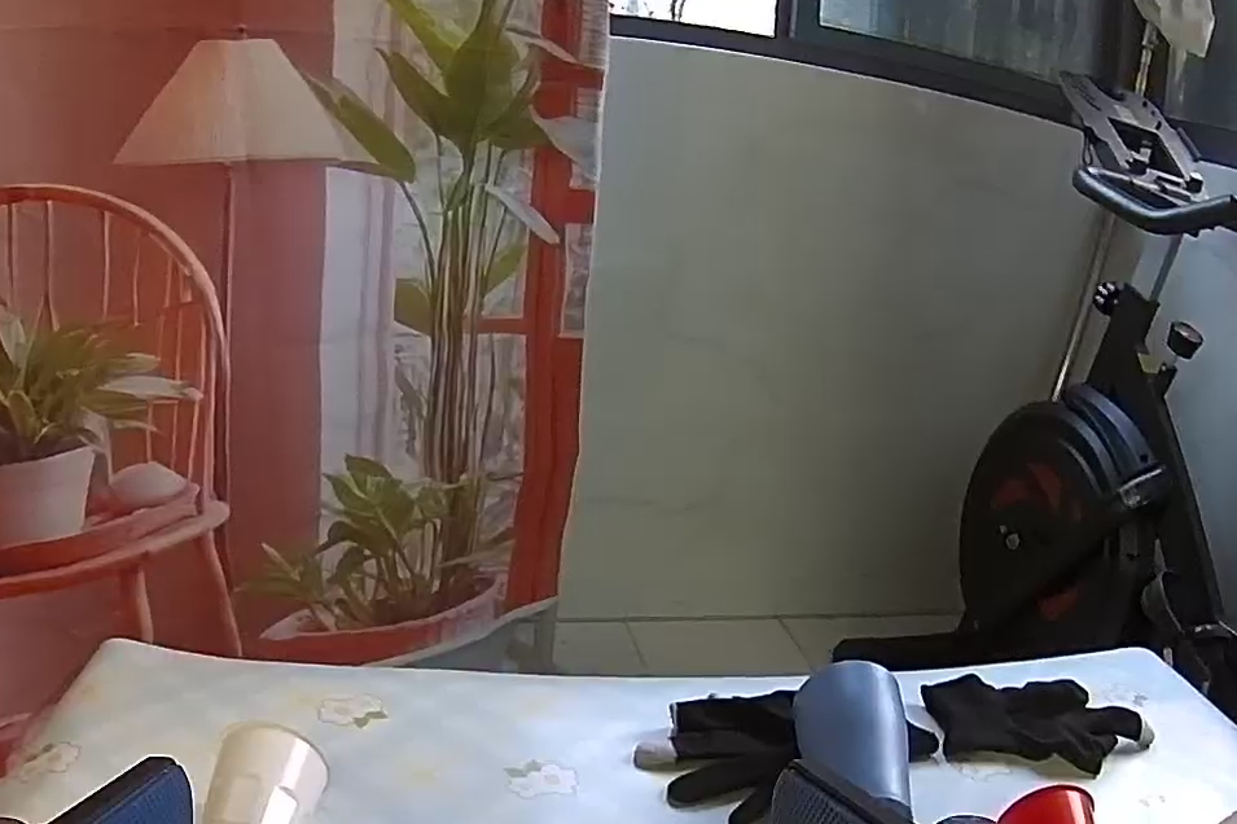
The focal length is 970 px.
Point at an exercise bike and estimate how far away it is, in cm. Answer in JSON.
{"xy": [1082, 546], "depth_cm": 122.0}
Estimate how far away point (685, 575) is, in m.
1.669
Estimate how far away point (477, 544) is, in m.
1.220
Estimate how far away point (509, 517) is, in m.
1.236
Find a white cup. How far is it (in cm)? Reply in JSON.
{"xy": [270, 779], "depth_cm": 46.8}
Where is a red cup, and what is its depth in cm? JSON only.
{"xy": [1053, 814], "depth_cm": 44.9}
